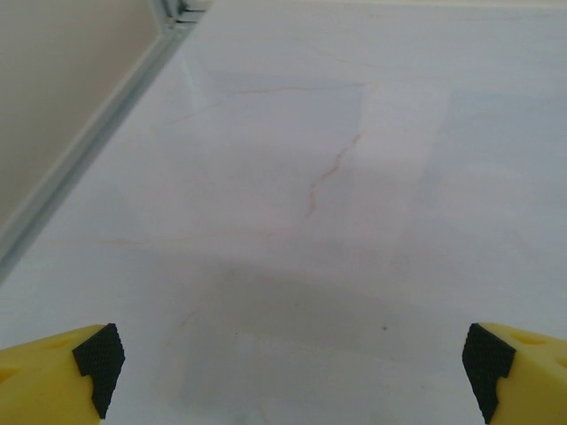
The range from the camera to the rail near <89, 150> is 0.305 meters.
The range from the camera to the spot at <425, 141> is 0.260 meters.
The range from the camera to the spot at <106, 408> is 0.089 meters.
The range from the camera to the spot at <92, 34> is 0.358 meters.
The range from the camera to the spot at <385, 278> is 0.199 meters.
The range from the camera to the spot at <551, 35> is 0.327 meters.
